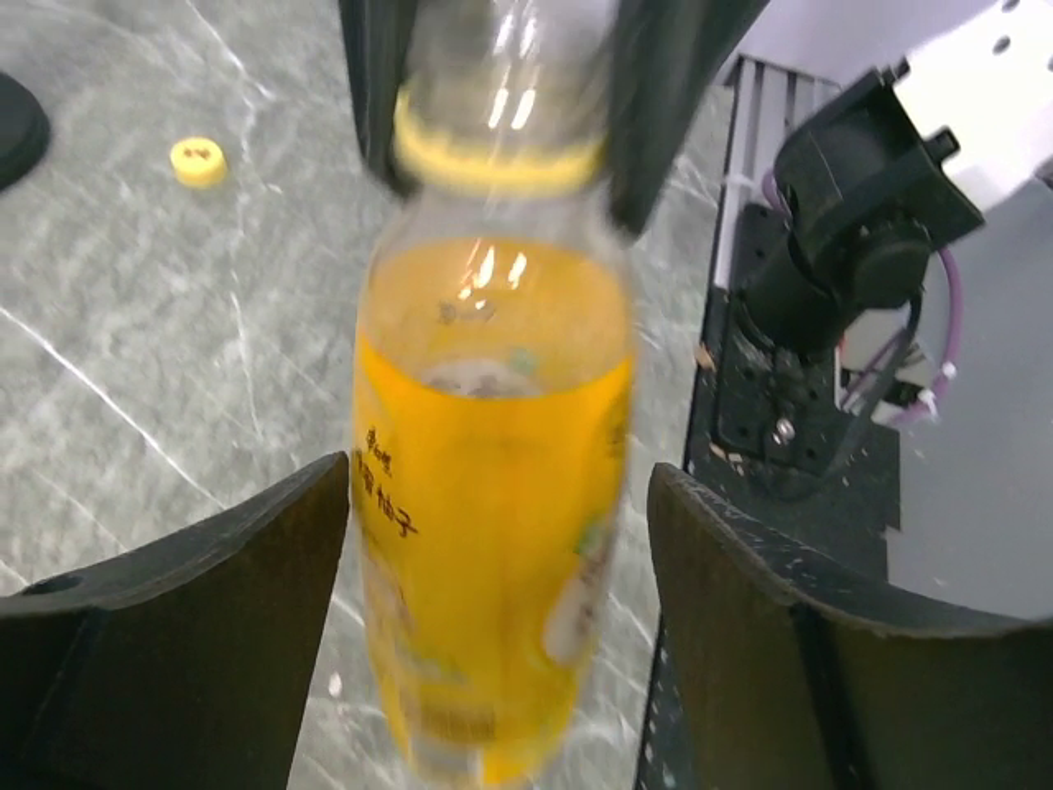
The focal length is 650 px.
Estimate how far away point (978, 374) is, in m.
0.42
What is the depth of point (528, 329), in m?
0.09
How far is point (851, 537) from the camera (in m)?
0.34
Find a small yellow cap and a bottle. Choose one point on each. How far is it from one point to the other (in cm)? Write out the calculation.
Small yellow cap: at (199, 163), depth ≈ 38.4 cm
Bottle: at (496, 338), depth ≈ 9.3 cm
Difference in the image plane ≈ 23.3 cm
Depth difference = 38.4 − 9.3 = 29.1 cm
Straight-line distance = √(difference in the image plane² + depth difference²) = √(23.3² + 29.1²) = 37.3 cm
